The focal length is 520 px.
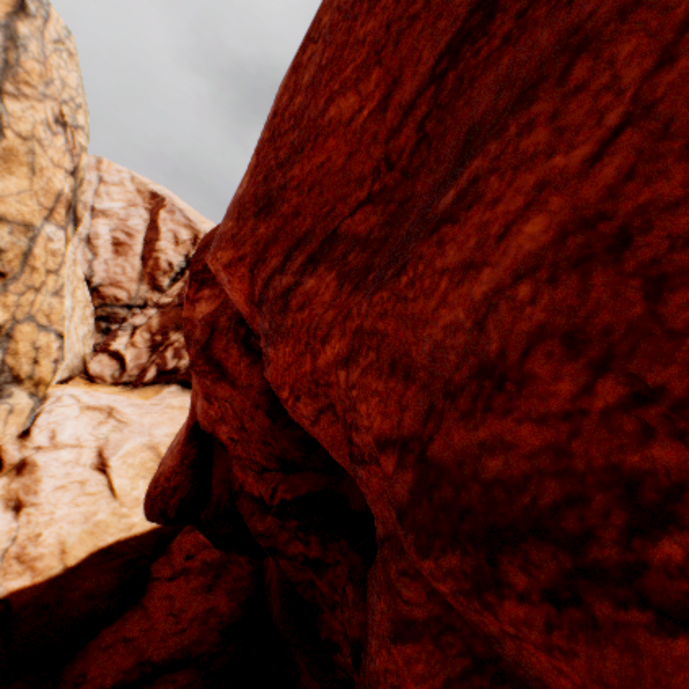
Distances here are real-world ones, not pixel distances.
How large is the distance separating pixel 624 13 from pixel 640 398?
140cm

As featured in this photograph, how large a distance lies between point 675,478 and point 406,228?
5.66 feet

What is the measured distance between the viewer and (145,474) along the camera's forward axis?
2039cm

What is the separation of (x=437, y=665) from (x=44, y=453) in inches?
795

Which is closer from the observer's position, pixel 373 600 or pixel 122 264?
pixel 373 600

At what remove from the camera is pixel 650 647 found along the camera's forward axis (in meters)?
1.34

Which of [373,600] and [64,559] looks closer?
[373,600]

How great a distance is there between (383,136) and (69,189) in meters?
23.5

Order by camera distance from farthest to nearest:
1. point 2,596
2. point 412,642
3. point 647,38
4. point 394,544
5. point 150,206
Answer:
1. point 150,206
2. point 2,596
3. point 394,544
4. point 412,642
5. point 647,38

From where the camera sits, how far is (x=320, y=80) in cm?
351

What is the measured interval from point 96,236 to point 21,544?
2605 cm

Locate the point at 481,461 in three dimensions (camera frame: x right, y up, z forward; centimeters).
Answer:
(47, -40, 178)

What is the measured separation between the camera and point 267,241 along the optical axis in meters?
3.70

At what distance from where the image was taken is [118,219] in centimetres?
3877

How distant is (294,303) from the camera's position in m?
3.37

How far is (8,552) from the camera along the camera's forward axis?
17086 millimetres

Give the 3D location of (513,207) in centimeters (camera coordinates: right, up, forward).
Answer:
(62, 50, 187)

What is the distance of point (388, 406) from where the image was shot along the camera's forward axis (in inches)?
95.5

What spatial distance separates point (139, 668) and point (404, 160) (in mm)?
18243

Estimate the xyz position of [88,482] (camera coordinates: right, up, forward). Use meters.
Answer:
(-9.02, -4.90, 18.90)

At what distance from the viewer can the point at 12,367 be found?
63.7 feet

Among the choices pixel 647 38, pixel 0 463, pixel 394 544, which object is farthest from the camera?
pixel 0 463

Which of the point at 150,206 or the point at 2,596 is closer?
the point at 2,596
